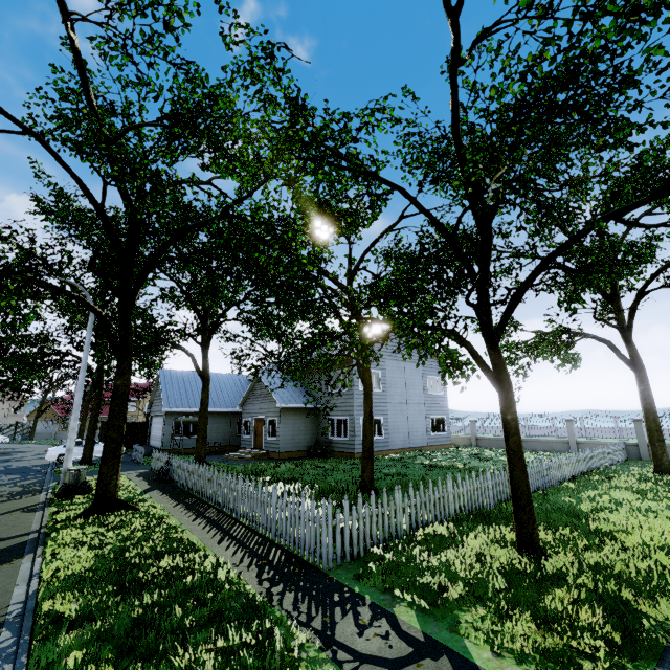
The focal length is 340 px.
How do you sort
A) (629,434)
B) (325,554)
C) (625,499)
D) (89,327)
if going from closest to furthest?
1. (325,554)
2. (625,499)
3. (89,327)
4. (629,434)

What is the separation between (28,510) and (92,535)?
5.15m

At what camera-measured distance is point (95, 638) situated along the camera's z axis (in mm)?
4348

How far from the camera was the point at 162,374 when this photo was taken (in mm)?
27562

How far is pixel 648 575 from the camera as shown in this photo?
5508mm

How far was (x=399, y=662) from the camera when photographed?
12.6ft

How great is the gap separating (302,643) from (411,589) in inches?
80.7

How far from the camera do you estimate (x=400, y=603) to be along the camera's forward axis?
504cm

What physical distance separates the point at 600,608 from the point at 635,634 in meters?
0.37

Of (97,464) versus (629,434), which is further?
(629,434)

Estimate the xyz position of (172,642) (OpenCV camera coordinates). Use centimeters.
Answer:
(-196, 370, 404)

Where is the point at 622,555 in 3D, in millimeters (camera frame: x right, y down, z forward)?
(5184, 3975, 6043)

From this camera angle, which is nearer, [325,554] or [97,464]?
[325,554]

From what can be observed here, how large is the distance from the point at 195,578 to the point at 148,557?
62.5 inches

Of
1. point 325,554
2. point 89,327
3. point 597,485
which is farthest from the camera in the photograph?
point 89,327

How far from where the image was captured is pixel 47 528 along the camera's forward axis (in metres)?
9.07

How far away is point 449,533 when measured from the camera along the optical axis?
25.2ft

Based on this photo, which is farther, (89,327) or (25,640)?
(89,327)

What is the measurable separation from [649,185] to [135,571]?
69.5 ft

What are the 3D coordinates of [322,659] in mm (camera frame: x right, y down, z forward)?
(-141, 3784, 3912)

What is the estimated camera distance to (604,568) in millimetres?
5688

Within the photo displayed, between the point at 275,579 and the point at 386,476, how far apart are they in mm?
9169

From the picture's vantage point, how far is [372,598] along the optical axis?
5191mm
